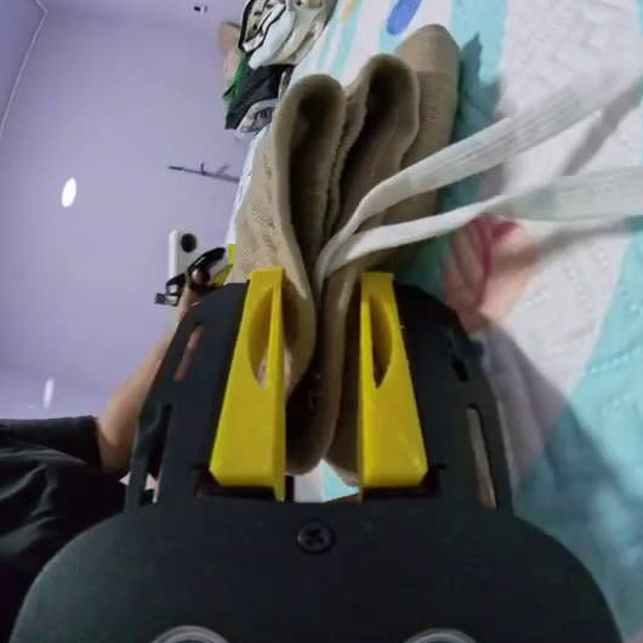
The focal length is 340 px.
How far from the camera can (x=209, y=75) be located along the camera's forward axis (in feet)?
7.465

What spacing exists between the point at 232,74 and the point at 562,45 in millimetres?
2822

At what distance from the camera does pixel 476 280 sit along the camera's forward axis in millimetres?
129

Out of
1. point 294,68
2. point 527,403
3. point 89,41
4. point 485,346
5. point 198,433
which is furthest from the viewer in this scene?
point 89,41

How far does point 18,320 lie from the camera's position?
7.405 feet

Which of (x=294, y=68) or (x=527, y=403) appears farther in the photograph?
(x=294, y=68)

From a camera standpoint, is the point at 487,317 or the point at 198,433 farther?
the point at 487,317

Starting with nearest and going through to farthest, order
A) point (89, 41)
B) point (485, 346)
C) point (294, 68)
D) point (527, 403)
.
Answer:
point (527, 403) < point (485, 346) < point (294, 68) < point (89, 41)

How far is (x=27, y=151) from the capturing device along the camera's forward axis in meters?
1.923

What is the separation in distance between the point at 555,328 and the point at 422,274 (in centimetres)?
7.7

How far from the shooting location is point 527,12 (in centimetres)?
9.9

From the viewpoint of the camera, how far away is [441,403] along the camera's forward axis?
76 millimetres

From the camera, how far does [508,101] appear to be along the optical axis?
11.6cm

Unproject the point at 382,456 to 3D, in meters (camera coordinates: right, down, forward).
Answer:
(0.012, 0.028, 0.066)

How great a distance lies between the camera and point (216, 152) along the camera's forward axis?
2520 millimetres

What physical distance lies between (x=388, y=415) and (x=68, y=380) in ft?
11.177

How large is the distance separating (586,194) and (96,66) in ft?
10.906

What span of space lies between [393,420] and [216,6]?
2.840 m

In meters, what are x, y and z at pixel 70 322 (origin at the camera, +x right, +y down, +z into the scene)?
(-2.114, 0.067, 2.450)

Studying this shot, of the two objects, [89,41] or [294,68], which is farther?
[89,41]

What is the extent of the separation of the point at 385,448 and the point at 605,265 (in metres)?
0.080

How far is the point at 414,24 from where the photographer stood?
0.203 metres

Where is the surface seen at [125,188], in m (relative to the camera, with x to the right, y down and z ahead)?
(-1.589, -1.022, 2.342)
